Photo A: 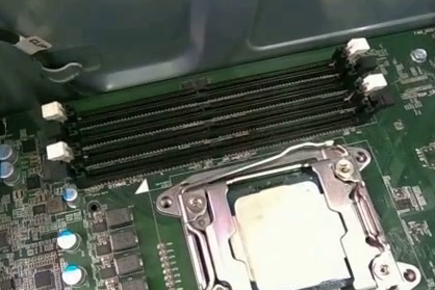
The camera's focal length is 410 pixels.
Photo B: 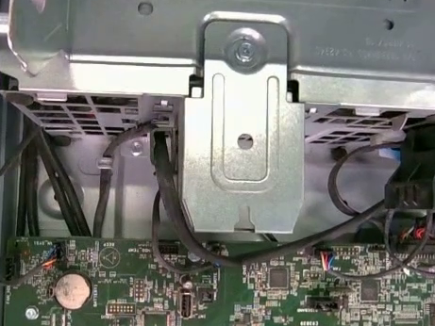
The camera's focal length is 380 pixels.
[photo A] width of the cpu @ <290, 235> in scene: 0.04 m.
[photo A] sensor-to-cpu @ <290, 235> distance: 0.17 m.
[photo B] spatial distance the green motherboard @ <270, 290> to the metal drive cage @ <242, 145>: 0.12 m.
